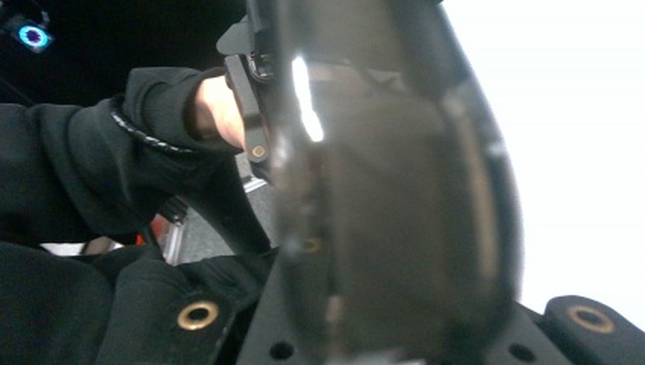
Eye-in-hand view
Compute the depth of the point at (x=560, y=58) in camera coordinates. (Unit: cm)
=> It's 28cm away.
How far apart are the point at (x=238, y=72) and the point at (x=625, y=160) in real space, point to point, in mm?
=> Straight line: 239mm.
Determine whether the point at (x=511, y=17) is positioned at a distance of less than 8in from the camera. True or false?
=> false
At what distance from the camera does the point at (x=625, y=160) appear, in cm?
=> 21cm from the camera.
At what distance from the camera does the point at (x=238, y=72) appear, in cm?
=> Looks like 16cm.
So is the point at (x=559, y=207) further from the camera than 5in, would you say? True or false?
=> true
